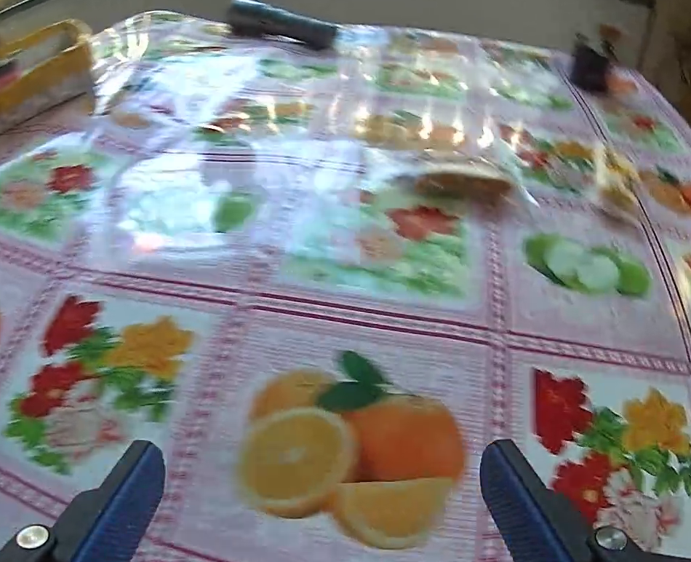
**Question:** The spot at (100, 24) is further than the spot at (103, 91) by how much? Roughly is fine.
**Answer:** 738 millimeters.

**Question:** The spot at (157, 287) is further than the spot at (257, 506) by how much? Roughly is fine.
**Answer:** 71 millimeters.

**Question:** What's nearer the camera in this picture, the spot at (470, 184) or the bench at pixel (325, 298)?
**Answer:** The bench at pixel (325, 298).

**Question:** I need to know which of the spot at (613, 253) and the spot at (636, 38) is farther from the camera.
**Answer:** The spot at (636, 38).

